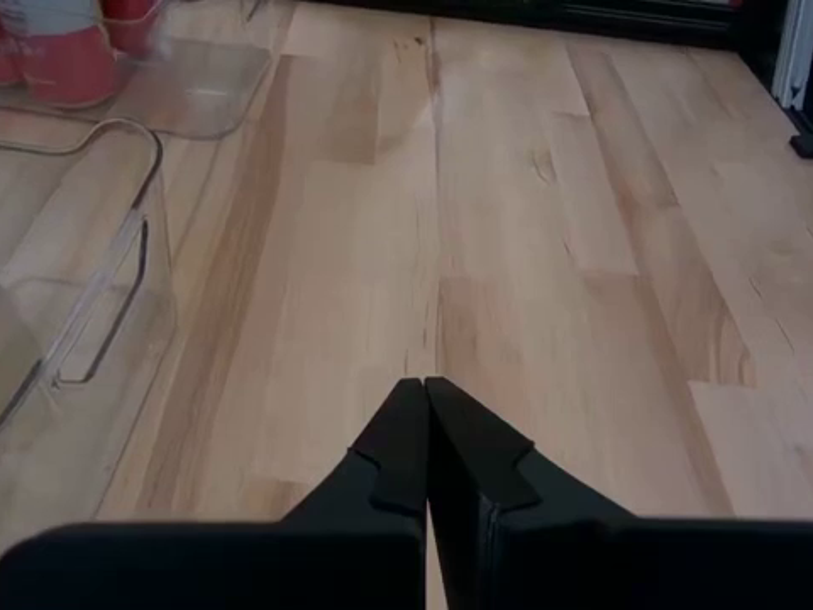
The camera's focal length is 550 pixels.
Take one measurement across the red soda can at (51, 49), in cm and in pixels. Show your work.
Real size ≈ 6.5 cm
Endpoints: (21, 59), (105, 33)
Size in the image = √((105 - 21)² + (59 - 33)²) = 88 px
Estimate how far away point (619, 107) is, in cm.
49.3
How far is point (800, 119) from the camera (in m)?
0.506
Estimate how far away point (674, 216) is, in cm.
40.2
